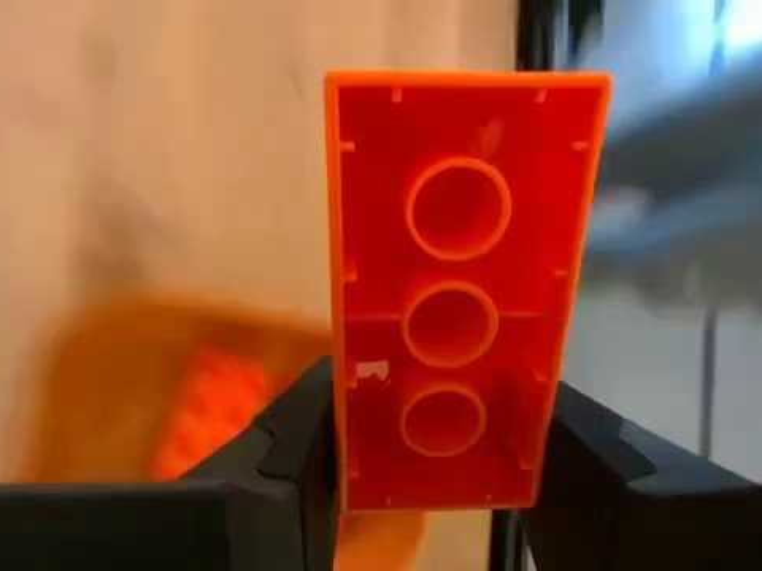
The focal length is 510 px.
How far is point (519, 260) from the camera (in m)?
0.073
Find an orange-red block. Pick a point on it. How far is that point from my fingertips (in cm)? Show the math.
Where the fingertips would meet: at (417, 380), depth ≈ 11.0 cm
Orange-red block: at (462, 149), depth ≈ 6.7 cm
Forward = object depth − fingertip depth = 6.7 − 11.0 = -4.3 cm
Right of the fingertips ≈ 0.2 cm
Down from the fingertips ≈ -3.7 cm
Total distance = √(forward² + right² + down²) = √((-4.3)² + 0.2² + (-3.7)²) = 5.7 cm
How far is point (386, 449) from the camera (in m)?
0.082
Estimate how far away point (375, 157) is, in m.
0.067
